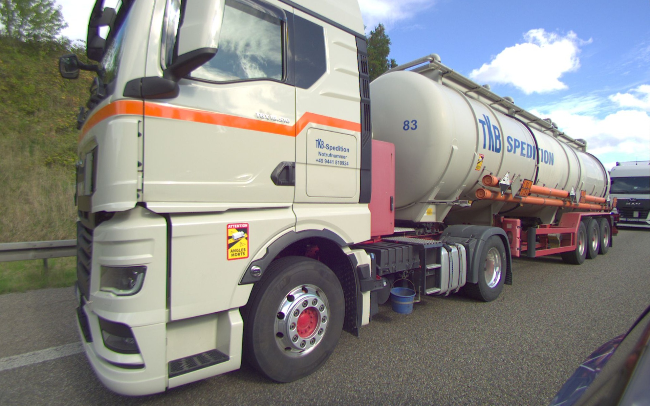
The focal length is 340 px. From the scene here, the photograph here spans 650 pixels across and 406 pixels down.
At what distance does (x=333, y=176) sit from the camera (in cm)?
301

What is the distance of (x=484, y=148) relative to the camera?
5.25m

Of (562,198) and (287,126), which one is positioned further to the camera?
(562,198)

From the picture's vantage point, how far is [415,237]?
201 inches

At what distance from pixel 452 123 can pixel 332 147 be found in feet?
8.06

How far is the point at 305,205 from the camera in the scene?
2.85 metres

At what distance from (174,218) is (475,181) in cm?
476

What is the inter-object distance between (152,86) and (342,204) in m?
1.78

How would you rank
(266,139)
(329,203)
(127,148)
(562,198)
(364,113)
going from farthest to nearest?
(562,198) > (364,113) > (329,203) > (266,139) > (127,148)

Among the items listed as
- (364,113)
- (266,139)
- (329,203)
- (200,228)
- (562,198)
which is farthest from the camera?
(562,198)

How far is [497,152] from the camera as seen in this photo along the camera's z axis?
5548 millimetres

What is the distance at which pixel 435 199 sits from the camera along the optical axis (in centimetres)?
534

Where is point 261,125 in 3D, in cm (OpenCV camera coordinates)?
(-45, -54, 253)

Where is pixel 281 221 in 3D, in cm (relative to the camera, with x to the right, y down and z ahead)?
(-31, 17, 262)

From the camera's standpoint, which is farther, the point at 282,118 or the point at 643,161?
the point at 643,161

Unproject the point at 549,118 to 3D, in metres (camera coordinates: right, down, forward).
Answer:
(5.81, -1.97, 8.52)

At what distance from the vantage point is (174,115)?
7.07 ft

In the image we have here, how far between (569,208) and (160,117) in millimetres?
10470

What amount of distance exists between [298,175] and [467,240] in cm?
322

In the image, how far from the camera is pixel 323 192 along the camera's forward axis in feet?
9.68

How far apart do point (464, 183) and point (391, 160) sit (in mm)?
1849

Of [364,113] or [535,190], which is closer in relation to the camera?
[364,113]

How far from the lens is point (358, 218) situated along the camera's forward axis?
3200 mm
